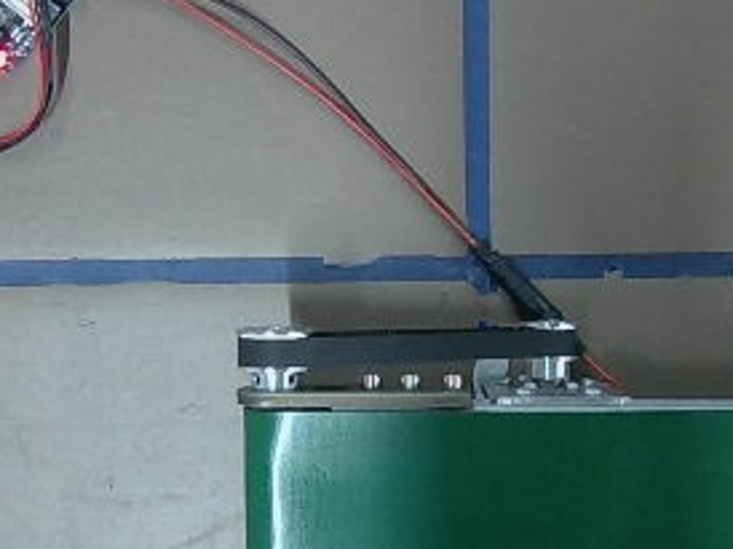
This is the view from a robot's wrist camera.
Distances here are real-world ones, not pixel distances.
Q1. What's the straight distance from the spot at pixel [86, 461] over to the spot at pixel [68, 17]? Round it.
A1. 17 cm.

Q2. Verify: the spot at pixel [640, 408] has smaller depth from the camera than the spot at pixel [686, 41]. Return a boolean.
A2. True

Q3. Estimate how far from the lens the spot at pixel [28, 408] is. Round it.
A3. 50 cm.

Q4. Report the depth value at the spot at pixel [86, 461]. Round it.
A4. 50 cm.

